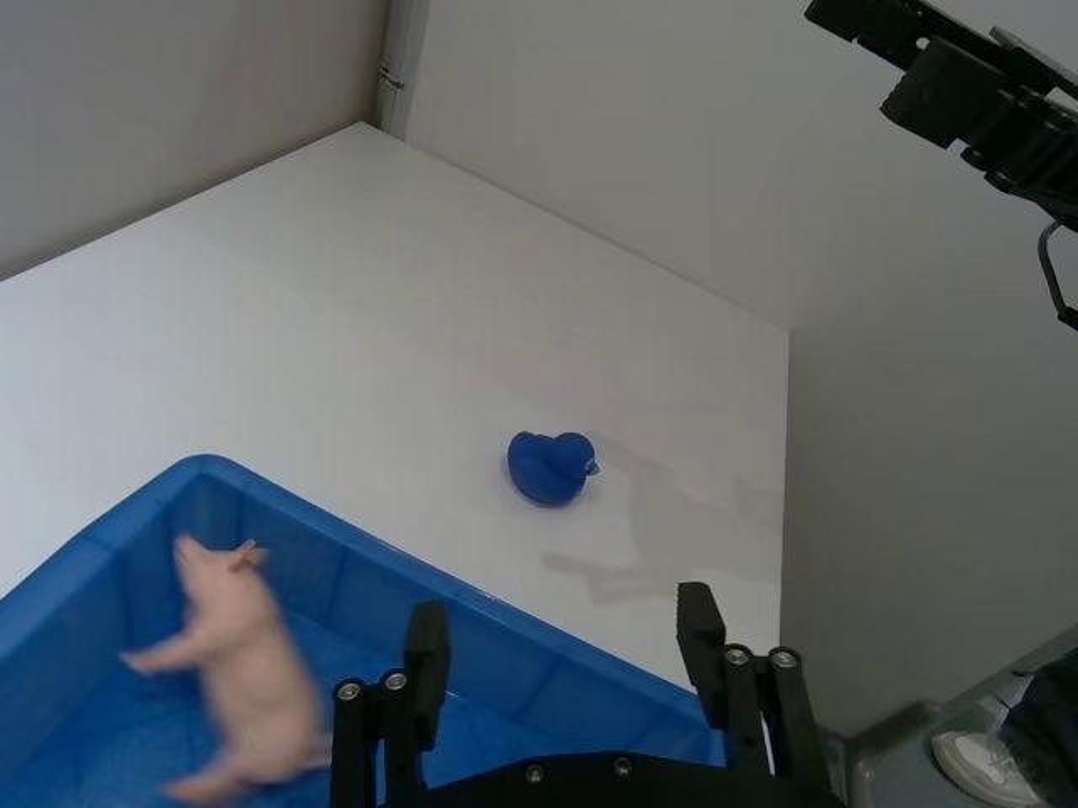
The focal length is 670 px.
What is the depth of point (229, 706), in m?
0.237
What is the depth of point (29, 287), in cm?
37.9
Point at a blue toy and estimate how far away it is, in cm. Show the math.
Location: (551, 467)
Endpoints: (507, 468), (596, 471)
Size in pixels = √((596 - 507)² + (471 - 468)²) = 89 px
True size ≈ 5.2 cm
Distance = focal length · true size / size in pixels = 670 · 5.2 / 89 = 39.1 cm
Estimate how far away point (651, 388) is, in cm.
51.4
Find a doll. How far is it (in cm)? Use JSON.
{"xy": [241, 665], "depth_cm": 24.5}
